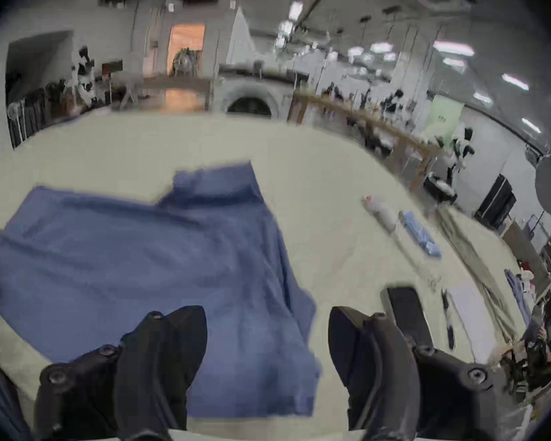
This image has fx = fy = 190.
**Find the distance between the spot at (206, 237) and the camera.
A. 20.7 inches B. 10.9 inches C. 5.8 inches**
B

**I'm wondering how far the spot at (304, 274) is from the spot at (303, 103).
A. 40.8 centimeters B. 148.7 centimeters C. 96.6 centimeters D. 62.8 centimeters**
B

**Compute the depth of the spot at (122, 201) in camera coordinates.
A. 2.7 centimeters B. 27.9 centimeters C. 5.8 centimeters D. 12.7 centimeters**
B

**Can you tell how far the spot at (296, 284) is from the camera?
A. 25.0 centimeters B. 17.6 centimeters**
A

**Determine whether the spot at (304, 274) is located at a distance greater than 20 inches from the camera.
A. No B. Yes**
A

